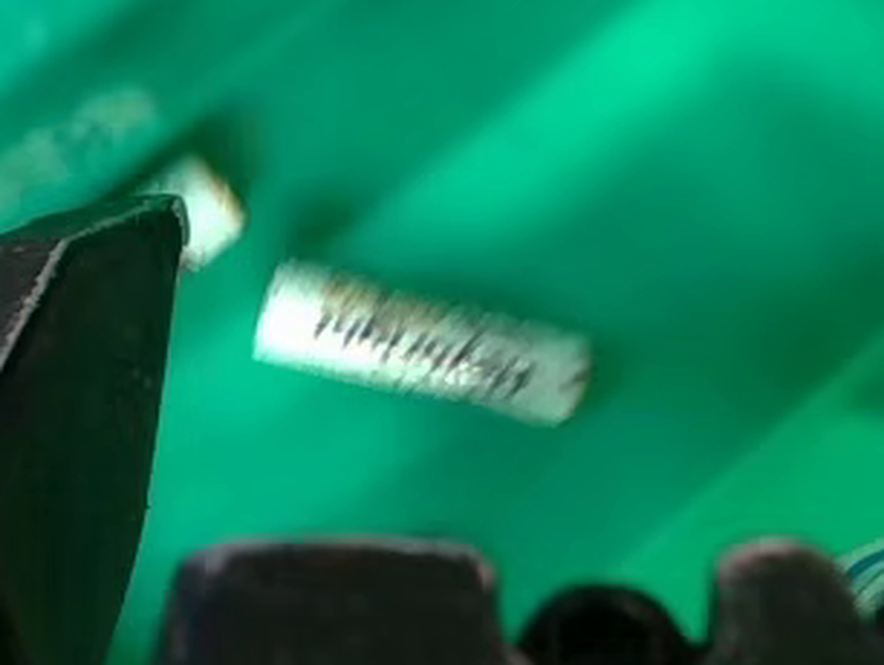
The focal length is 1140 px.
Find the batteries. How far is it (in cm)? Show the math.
Position in the image: (420, 345)
Edge pixels: (264, 306), (586, 387)
Size in the image = √((586 - 264)² + (387 - 306)²) = 332 px
Actual size ≈ 5.2 cm
Distance = focal length · actual size / size in the image = 1140 · 5.2 / 332 = 17.9 cm
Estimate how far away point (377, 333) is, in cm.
17.4
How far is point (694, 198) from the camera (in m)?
0.179
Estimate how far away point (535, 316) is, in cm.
18.0
